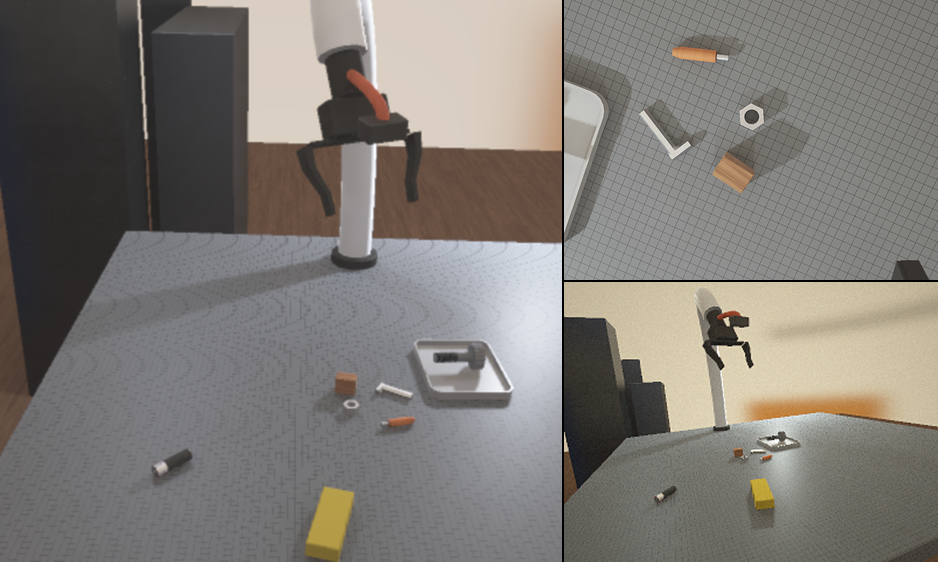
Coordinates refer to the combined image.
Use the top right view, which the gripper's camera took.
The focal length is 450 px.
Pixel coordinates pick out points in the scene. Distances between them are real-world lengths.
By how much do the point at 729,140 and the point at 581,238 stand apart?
0.16m

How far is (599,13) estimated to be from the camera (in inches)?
14.40

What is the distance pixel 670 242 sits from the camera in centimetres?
38.9

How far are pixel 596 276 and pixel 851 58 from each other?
11.45 inches

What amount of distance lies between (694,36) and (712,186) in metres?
0.13

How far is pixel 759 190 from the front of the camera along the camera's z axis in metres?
0.38

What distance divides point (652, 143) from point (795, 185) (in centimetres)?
12.8

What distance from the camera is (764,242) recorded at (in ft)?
1.27

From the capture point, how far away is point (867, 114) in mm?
375

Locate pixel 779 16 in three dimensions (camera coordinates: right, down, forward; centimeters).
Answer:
(2.3, -10.1, 36.6)

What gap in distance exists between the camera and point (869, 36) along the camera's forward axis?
36.7cm

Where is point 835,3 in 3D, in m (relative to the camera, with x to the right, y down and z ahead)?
(0.069, -0.111, 0.364)

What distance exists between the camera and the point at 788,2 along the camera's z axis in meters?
0.36

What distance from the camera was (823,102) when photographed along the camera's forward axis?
1.226 feet
